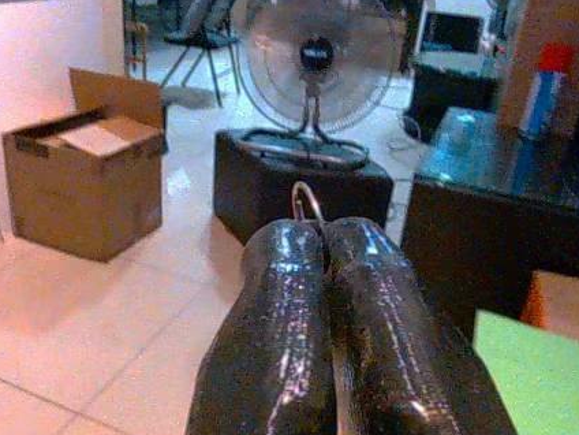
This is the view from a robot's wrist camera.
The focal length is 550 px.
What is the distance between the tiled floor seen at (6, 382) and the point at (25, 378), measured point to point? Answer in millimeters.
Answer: 36 mm
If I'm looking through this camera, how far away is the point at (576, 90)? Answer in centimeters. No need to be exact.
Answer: 106 cm
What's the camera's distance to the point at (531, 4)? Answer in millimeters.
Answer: 1050 mm
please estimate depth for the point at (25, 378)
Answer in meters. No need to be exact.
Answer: 1.11 m
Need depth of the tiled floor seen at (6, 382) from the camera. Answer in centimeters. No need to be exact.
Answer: 109 cm
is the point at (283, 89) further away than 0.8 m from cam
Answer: yes
